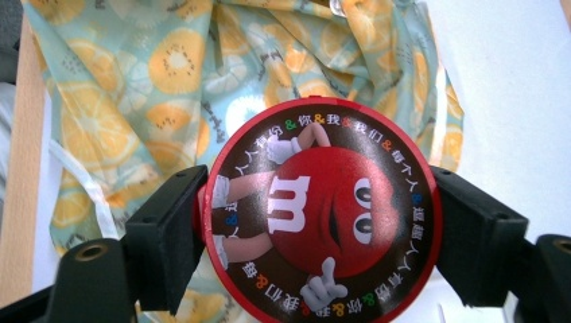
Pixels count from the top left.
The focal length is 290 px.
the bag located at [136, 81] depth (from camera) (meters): 0.204
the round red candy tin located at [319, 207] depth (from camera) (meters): 0.077
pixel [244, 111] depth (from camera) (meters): 0.226
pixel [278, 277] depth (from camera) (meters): 0.076
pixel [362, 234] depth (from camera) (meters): 0.077
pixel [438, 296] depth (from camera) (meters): 0.223
